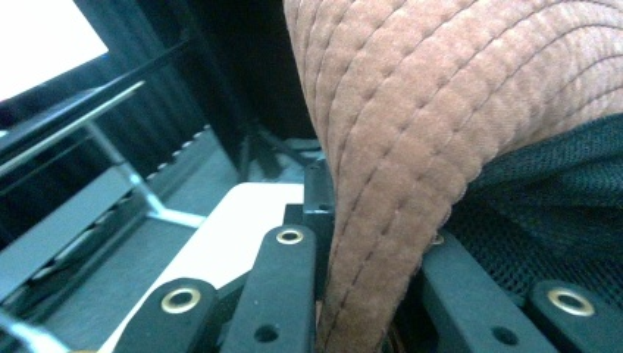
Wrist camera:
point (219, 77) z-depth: 1.40 metres.
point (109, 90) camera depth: 1.09 metres.
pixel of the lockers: Can't see any lockers.
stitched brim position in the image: (382, 193)
